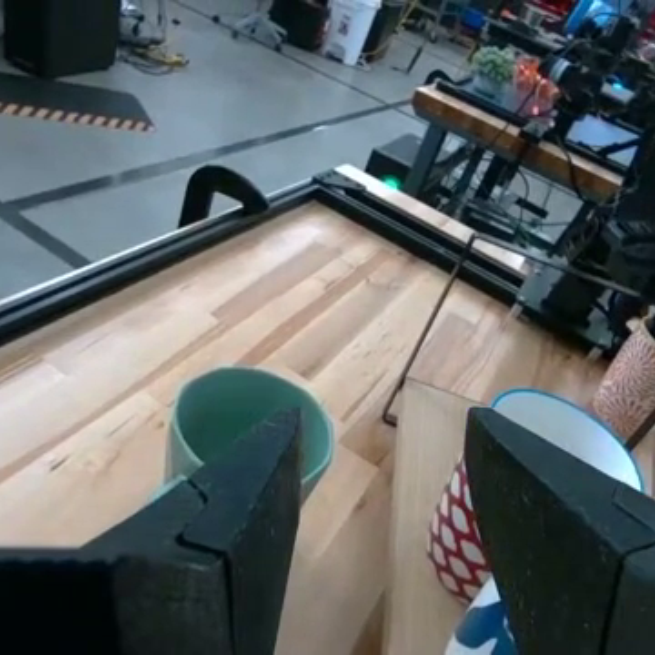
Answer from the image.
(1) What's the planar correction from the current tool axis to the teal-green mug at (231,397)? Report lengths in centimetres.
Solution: 7.4 to the left, 10.1 down
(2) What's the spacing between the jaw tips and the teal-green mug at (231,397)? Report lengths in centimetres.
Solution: 25.3
